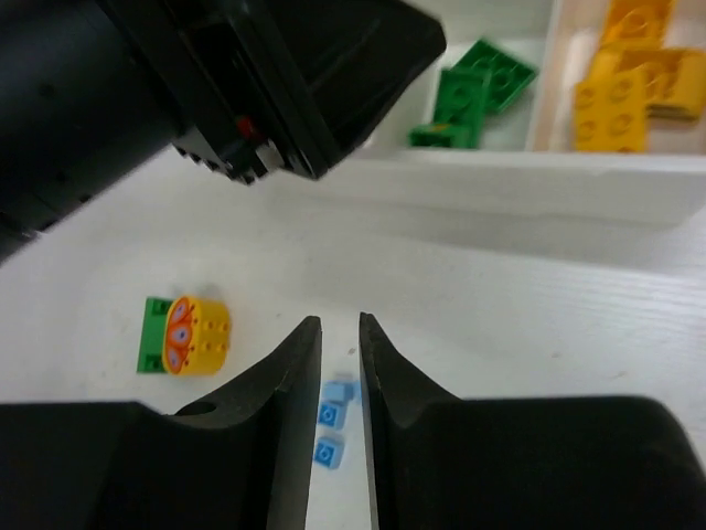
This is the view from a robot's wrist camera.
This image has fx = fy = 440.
1. If the frame were rotated by two half-turns, where would the green lego at pixel column 156, row 306 sit relative to the green brick at pixel column 442, row 135, left or right?
Left
2. Once the photo is flipped top to bottom, which side of the frame holds the green lego at pixel column 156, row 306, left or right?
Left
